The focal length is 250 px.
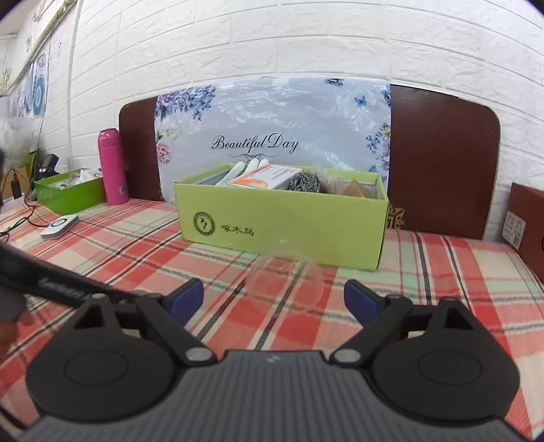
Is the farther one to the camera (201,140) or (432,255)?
(201,140)

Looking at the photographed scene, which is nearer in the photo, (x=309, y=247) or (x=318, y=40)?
(x=309, y=247)

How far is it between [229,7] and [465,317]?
596 mm

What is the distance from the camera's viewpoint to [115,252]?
0.324 meters

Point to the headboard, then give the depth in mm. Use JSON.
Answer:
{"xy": [442, 163], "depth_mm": 341}

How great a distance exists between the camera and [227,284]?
0.269 m

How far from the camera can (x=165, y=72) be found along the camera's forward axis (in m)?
0.480

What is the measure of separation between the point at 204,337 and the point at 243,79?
0.443 metres

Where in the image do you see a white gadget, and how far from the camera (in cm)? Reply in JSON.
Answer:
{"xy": [60, 226], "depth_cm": 36.8}

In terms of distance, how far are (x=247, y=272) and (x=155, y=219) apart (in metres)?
0.251

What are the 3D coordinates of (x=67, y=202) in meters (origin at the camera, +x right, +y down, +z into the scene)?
(-0.501, -0.045, 0.464)

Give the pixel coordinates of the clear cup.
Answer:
(286, 282)

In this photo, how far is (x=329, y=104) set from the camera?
0.378 meters

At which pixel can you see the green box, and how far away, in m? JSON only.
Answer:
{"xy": [282, 221], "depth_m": 0.295}

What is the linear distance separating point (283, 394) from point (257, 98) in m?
0.451

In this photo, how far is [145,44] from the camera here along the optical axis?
0.469 m

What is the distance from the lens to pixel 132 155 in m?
0.569

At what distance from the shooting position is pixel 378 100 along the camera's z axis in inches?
13.69

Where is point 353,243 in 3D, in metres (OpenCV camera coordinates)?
(0.090, 0.025, 0.275)

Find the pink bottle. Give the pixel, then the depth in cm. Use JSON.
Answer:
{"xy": [112, 167], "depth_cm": 53.2}

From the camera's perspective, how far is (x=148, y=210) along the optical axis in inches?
19.56

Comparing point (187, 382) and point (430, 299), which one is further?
point (430, 299)
